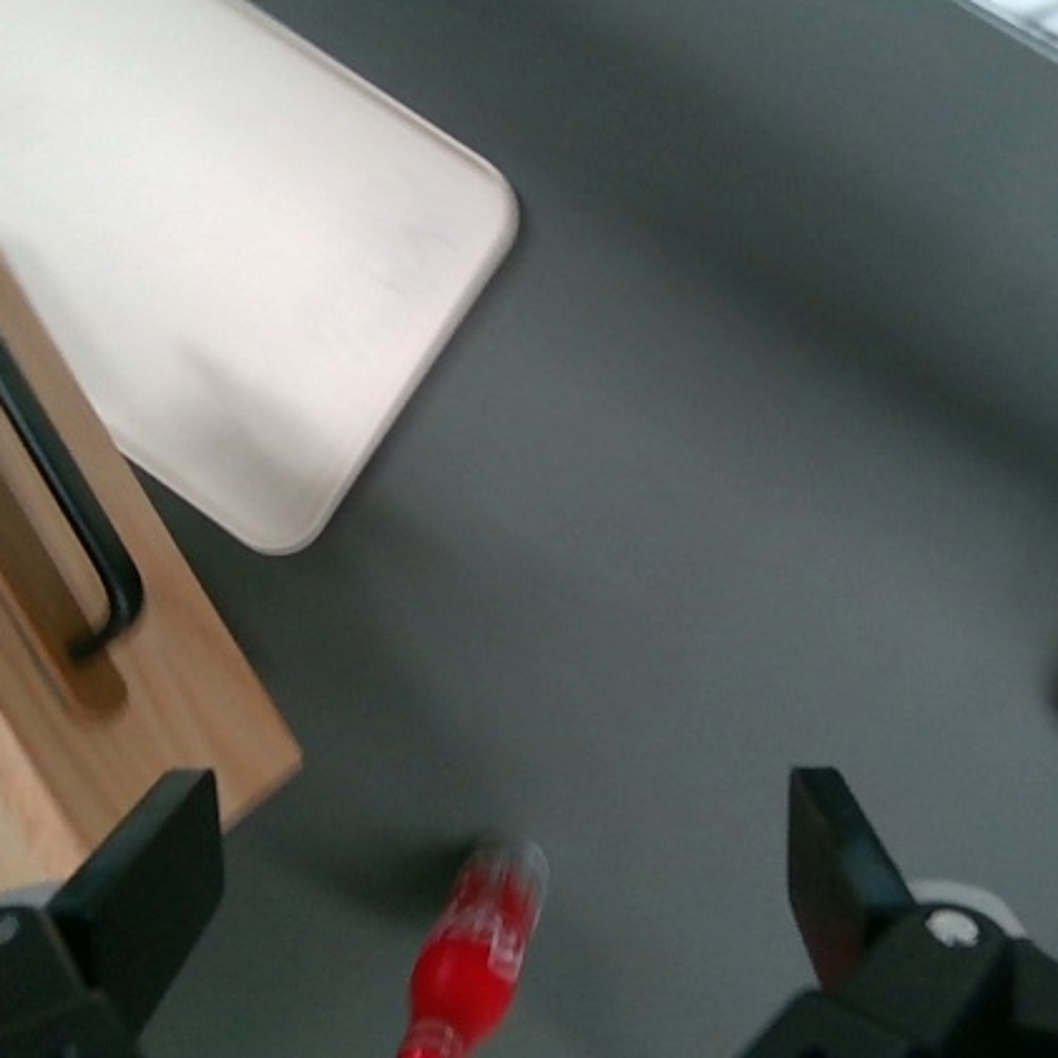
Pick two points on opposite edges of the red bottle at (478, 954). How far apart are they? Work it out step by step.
Physical size ≈ 4.9 cm
Opposite edges: (428, 938), (521, 969)
Apparent size = sqrt((521 - 428)^2 + (969 - 938)^2) = 98 px
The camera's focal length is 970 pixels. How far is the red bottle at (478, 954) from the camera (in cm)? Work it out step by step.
Depth = focal length * physical size / apparent size = 970 * 4.9 / 98 = 48.5 cm
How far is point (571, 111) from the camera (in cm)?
56.1
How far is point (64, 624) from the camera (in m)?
0.31
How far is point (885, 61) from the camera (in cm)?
53.8
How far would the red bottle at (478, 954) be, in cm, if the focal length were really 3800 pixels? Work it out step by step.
Depth = focal length * physical size / apparent size = 3800 * 4.9 / 98 = 190.0 cm
